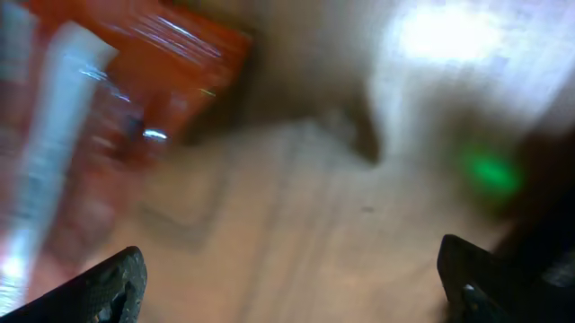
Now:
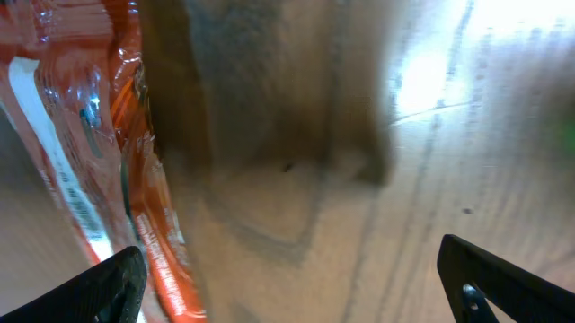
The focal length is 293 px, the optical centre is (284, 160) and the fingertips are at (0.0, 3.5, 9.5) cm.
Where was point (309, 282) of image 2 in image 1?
[208, 269]
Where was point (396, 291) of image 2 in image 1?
[296, 285]
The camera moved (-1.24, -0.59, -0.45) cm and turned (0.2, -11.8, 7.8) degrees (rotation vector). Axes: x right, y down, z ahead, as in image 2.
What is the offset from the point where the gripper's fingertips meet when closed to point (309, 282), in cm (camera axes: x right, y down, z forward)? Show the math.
In image 1: (208, 269)
Lens distortion: small
Corrected for the turn = (208, 269) rotated by (-0.2, 11.8, -7.8) degrees = (285, 272)
Disparity in x = 285 - 309 = -24 px
Pixels from centre = 285 - 284 = 1 px
Depth = (focal length * move right - pixels from centre * move ahead) / disparity = (293 * (-1.24) - 1 * (-0.45)) / (-24) = (-363.32 - (-0.45)) / (-24) = -362.87 / (-24) = 15.1 cm
Right of the camera = (x - centre x) * depth / focal length = (309 - 284) * 15.1 / 293 = 1.3 cm
Down from the camera = (y - centre y) * depth / focal length = (282 - 160) * 15.1 / 293 = 6.3 cm
From the fingertips = (right, down, depth) - fingertips = (1.3, 6.3, 15.1) - (0.0, 3.5, 9.5) = (1.3, 2.8, 5.6) cm
Between the fingers? no
